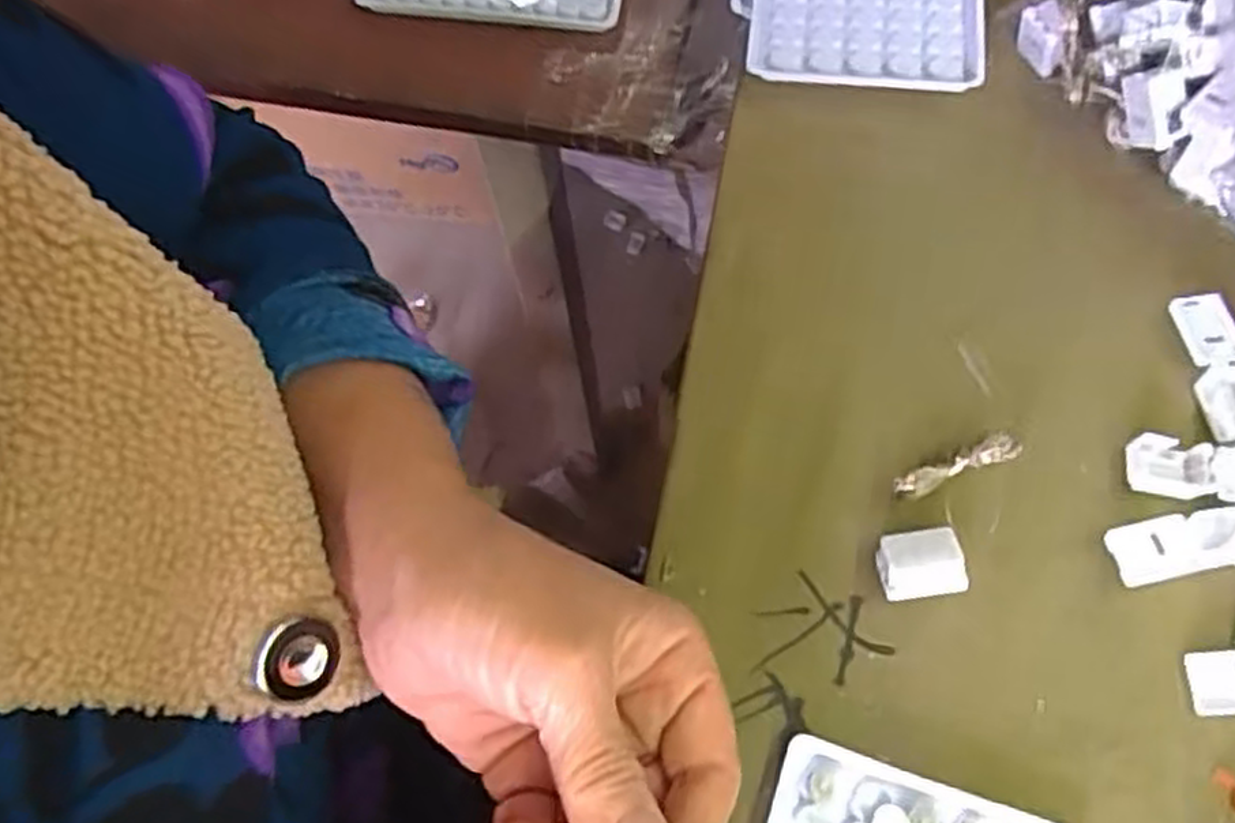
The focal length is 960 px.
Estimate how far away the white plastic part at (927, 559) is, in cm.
32.2
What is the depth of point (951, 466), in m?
0.329
